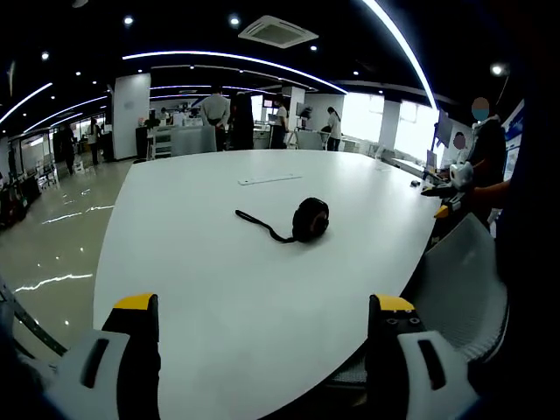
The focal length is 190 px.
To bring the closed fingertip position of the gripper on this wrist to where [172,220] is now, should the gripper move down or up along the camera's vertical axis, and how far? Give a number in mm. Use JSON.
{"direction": "up", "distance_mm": 34}

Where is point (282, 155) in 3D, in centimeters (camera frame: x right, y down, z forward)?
(6.4, -35.4, 114.9)

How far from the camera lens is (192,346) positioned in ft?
0.539

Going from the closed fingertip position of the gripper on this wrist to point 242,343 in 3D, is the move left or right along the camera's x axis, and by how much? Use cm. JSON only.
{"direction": "left", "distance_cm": 3.9}

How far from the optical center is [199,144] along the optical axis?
1.873 meters

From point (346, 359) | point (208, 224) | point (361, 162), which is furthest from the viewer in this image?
point (361, 162)

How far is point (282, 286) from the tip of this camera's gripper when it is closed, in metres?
0.169

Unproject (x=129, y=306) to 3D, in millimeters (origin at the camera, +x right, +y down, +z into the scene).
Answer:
(-83, 56, 72)

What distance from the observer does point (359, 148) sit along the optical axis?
5322 millimetres

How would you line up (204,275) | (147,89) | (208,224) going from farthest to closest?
(147,89), (208,224), (204,275)

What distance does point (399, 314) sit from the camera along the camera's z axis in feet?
0.234

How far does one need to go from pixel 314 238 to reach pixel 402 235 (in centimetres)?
28.1

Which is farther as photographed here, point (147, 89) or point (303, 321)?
point (147, 89)

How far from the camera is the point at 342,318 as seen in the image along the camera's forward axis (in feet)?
0.729

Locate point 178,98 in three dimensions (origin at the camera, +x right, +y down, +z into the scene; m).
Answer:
(-3.447, -4.141, 5.279)

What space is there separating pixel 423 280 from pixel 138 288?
1.796 ft

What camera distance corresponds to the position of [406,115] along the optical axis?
4.077 m

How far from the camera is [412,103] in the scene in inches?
148.28

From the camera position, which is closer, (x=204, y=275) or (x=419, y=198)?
(x=204, y=275)

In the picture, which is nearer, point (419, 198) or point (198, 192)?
point (198, 192)

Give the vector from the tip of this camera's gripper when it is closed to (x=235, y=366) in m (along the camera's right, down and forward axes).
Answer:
(-0.045, 0.120, 0.037)

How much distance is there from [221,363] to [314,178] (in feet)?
2.417

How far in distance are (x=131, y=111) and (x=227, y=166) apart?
4.996 m

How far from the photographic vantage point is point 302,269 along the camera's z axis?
12.11 inches

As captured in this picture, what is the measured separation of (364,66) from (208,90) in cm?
536.7

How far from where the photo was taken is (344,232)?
42.6cm

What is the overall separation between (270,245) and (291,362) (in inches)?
9.03
